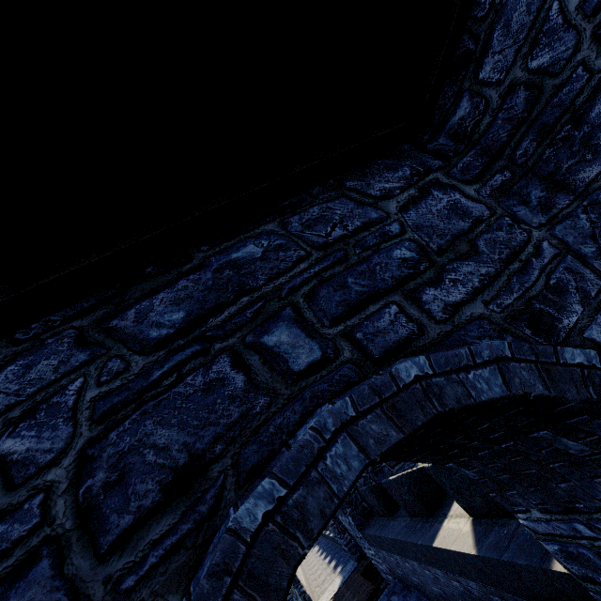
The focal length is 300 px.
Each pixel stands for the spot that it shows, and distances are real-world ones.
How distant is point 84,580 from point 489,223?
123 inches

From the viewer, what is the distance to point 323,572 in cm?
2120

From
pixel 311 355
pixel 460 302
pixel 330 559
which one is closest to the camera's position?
pixel 311 355

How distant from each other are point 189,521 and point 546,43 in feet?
12.5

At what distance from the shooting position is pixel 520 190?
264 centimetres

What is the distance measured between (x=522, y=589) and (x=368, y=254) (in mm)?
4709

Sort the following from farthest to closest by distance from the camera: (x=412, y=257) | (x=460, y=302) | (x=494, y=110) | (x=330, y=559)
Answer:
(x=330, y=559) → (x=494, y=110) → (x=412, y=257) → (x=460, y=302)

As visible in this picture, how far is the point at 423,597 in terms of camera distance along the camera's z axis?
7949 millimetres

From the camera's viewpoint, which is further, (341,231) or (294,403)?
(341,231)

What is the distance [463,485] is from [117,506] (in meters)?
5.22

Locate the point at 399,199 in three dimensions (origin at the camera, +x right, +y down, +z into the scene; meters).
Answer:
(0.84, -0.85, 2.54)

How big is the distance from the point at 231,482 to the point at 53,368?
1.10 m

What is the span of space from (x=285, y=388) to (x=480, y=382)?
0.99m

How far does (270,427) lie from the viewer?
1.44 metres

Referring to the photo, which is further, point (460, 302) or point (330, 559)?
point (330, 559)

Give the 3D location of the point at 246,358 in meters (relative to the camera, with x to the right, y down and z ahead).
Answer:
(-0.29, 0.31, 1.64)

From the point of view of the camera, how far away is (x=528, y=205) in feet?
8.45

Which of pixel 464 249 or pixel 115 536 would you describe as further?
pixel 464 249

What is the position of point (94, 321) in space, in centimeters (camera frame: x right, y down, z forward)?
(-119, 12, 173)

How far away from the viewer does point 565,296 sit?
200cm

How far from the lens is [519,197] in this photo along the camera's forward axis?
2617mm

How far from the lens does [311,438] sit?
4.36 ft

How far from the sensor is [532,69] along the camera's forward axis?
241 centimetres
